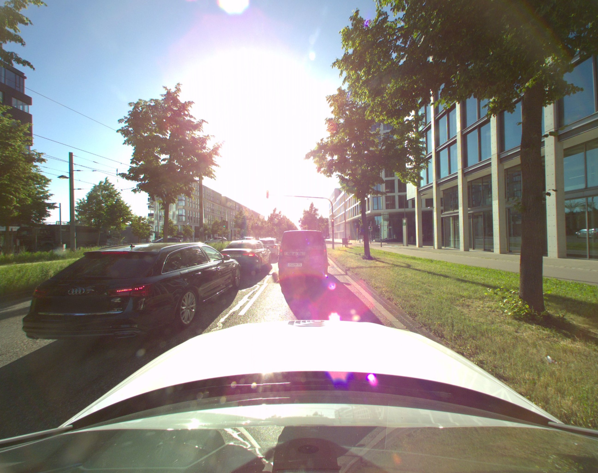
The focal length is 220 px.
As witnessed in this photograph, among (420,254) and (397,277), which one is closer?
(397,277)

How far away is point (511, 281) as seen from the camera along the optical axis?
21.7 feet

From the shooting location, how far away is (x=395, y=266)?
390 inches

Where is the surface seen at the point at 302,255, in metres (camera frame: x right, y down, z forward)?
(-0.02, 0.68, 7.60)

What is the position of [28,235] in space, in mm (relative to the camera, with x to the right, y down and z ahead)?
(-34007, 67, 27711)

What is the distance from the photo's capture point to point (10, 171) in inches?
551

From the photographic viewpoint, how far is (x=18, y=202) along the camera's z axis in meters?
14.8

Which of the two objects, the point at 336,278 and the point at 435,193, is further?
the point at 435,193

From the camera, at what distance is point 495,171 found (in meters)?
16.9

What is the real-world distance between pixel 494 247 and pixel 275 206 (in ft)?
192

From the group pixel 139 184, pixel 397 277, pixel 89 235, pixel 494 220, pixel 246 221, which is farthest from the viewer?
pixel 246 221

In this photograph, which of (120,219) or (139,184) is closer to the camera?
(139,184)

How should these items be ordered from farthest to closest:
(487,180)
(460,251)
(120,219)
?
(120,219) > (487,180) > (460,251)

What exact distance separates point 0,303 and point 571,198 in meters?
25.6

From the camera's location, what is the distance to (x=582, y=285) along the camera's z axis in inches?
260

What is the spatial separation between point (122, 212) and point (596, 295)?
31464mm

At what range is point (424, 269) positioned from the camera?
919 cm

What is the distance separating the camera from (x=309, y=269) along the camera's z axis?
7.50m

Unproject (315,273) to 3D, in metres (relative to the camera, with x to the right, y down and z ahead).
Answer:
(0.42, 1.30, 7.69)

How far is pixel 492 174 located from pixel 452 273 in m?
14.1

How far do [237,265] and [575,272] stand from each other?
40.8ft

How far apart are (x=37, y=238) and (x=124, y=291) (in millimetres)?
38304

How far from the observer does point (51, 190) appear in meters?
27.3
